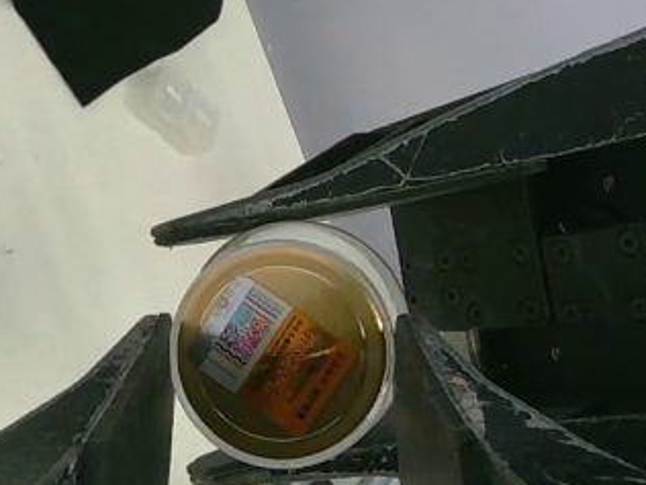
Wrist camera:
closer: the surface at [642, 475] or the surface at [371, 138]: the surface at [642, 475]
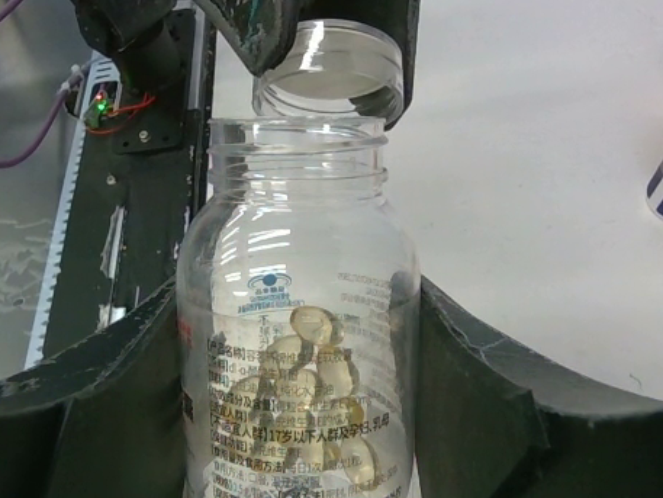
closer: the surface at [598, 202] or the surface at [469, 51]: the surface at [598, 202]
